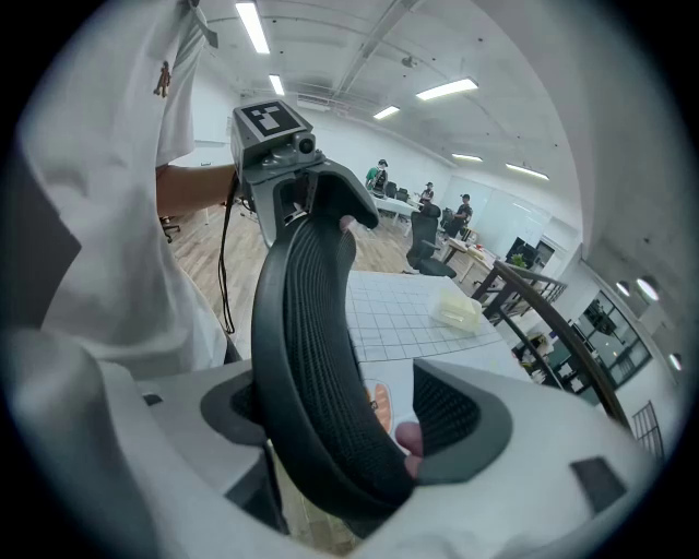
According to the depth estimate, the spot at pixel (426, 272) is 5.7 feet from the camera.
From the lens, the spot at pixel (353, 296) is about 2.1 feet away.
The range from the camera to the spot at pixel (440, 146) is 14.6 feet.
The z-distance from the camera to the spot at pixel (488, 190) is 12.9 feet.
